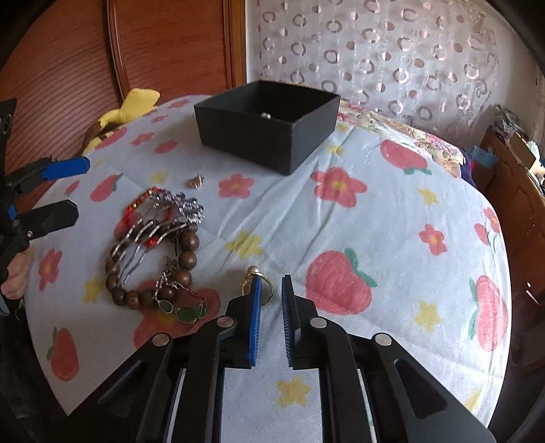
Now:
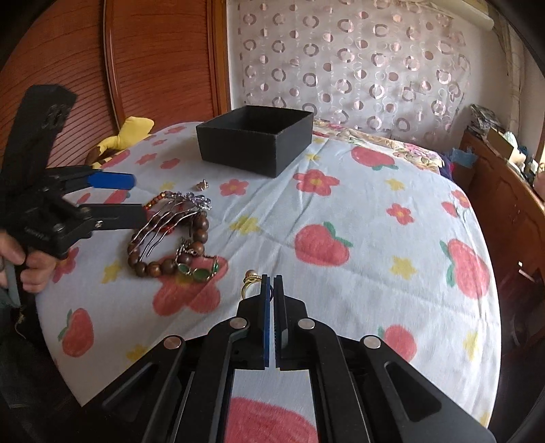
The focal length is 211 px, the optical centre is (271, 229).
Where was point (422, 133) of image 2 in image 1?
[444, 124]
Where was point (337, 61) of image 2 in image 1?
[361, 40]
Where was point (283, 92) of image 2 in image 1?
[302, 67]
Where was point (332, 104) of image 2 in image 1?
[353, 84]
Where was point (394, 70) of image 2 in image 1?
[420, 57]
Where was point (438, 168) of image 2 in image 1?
[459, 165]
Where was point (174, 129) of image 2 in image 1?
[178, 103]
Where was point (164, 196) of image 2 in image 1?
[151, 194]
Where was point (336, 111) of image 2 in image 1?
[357, 91]
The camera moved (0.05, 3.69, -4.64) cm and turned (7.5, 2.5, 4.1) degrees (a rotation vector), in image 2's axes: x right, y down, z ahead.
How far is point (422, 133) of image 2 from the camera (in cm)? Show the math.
Same point in image 1: (444, 124)
Lens distortion: too large to triangulate
Estimated depth ≈ 145.9 cm
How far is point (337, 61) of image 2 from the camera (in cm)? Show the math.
Same point in image 1: (361, 40)
Lens distortion: too large to triangulate
Estimated depth ≈ 138.4 cm
